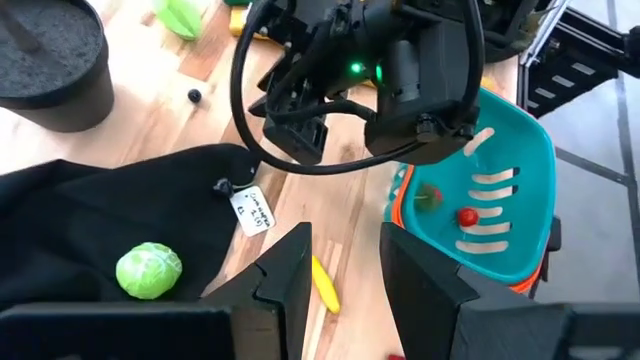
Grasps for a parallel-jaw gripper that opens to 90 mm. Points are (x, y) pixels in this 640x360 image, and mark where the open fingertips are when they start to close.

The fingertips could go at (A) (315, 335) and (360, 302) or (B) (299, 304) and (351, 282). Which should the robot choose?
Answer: B

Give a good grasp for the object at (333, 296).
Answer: [[309, 296], [339, 283]]

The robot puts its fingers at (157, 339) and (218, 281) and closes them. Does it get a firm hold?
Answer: No

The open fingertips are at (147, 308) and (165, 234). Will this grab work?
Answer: Yes

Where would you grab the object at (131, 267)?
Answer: [[137, 311], [187, 247]]

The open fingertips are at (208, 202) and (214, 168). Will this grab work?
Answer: No

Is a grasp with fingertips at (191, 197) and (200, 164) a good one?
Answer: No

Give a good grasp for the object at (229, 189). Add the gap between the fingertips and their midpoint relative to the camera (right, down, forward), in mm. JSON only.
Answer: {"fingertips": [[220, 204], [228, 172]], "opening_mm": 38, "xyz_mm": [-107, 6, 355]}

